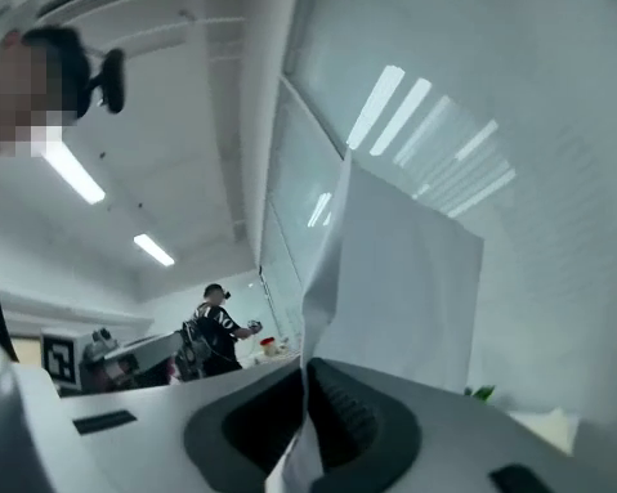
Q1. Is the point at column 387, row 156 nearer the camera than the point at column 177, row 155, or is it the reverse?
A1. the point at column 387, row 156

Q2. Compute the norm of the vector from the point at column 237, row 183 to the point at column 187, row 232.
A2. about 160cm

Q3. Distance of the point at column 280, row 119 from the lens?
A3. about 118cm

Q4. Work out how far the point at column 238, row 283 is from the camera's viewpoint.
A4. about 455cm

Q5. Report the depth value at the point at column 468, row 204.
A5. about 35cm

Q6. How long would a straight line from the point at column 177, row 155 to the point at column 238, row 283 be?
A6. about 320cm

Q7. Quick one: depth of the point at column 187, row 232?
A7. about 372cm

